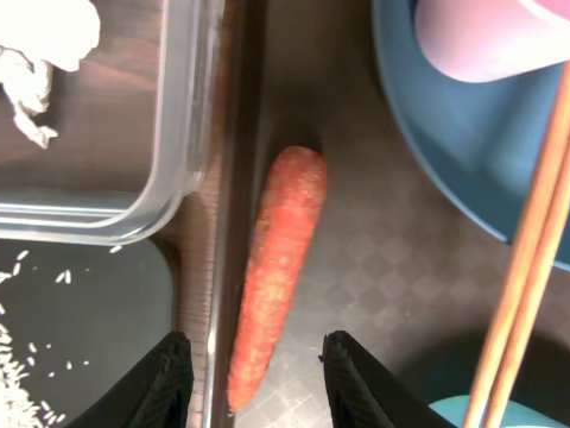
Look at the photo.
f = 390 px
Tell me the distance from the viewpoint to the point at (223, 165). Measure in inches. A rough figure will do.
The depth is 7 in.
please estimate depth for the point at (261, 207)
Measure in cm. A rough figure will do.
Approximately 18 cm.
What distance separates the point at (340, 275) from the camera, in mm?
Around 196 mm.
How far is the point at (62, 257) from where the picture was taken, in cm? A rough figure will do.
Maybe 19 cm.
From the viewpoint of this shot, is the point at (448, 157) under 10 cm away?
No
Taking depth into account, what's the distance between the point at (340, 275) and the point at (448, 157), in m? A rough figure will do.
They're about 0.08 m apart.
